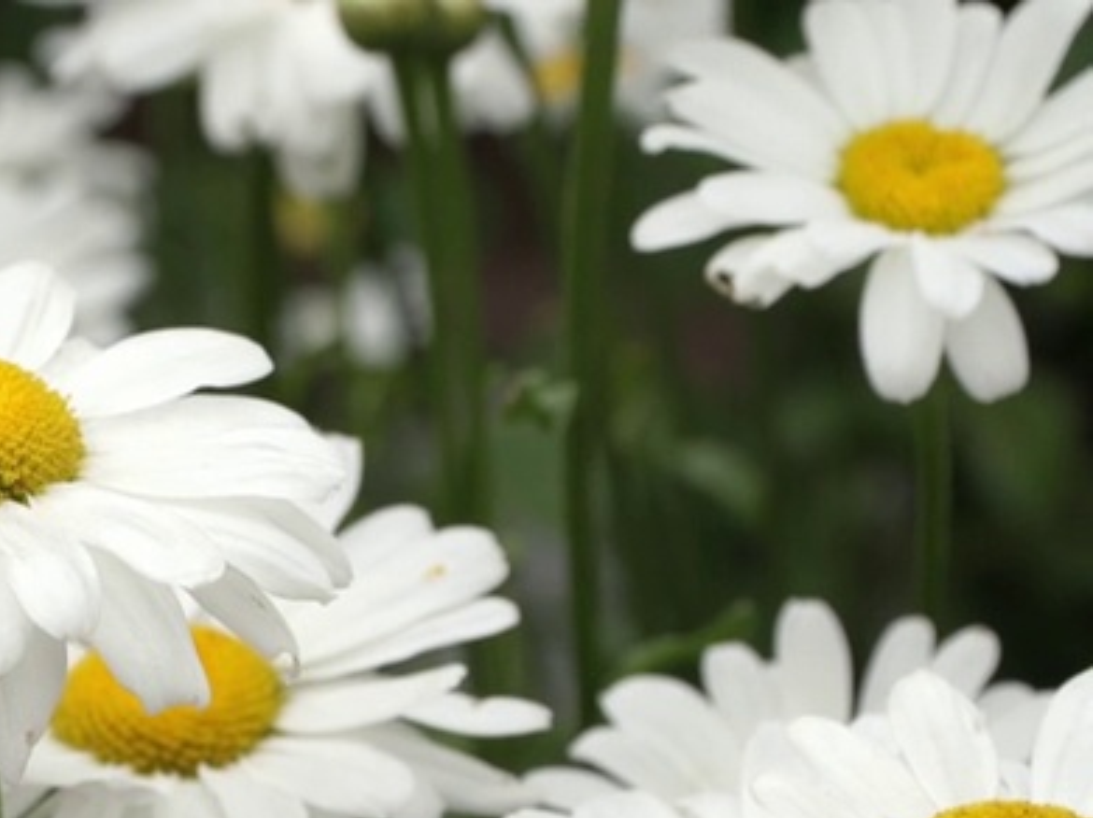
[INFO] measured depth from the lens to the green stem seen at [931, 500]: 18.7 inches
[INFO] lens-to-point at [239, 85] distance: 23.9 inches
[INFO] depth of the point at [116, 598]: 15.4 inches
